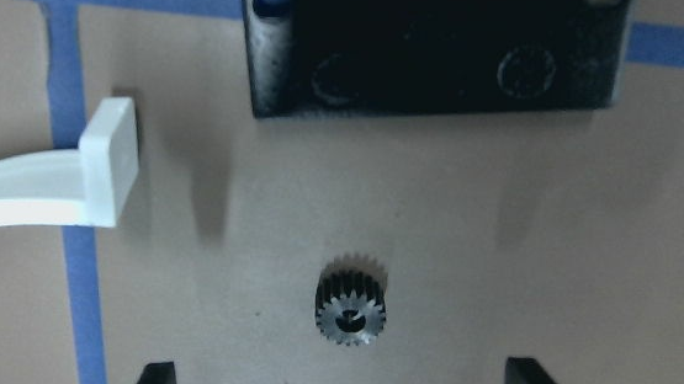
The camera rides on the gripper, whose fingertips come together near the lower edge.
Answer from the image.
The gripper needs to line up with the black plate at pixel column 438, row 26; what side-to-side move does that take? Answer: 22 mm to the right.
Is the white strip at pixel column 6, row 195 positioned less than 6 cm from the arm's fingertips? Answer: No.
